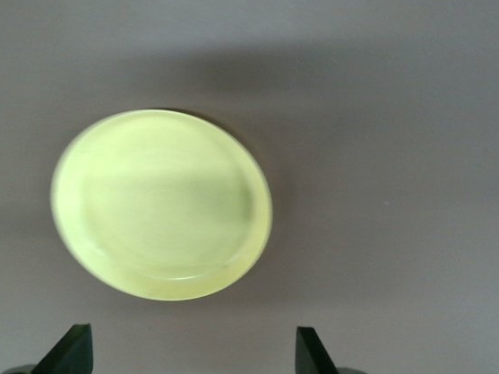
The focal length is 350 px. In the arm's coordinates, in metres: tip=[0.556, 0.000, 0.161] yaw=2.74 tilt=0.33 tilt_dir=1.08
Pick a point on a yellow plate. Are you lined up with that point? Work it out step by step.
Yellow plate: pixel (160, 199)
Spot straight below the gripper: (211, 197)
Gap right in the image ≈ -0.045 m
Gap up in the image ≈ -0.003 m
Image right, in the arm's axes = (cos(yaw), sin(yaw)) = (cos(2.74), sin(2.74)) = (-0.920, 0.391)
Image up, in the arm's axes = (-sin(yaw), cos(yaw)) = (-0.391, -0.920)
Move = gap right × image right + gap up × image up = -0.045 × (-0.920, 0.391) + (-0.003) × (-0.391, -0.920) = (0.043, -0.015) m
New position = tip + move = (0.556, 0.000) + (0.043, -0.015) = (0.599, -0.015) m
Length of the move = √(0.043² + (-0.015)²) = 0.046 m
Lined up (within 0.02 m)? 0.046 ≥ 0.02, so no
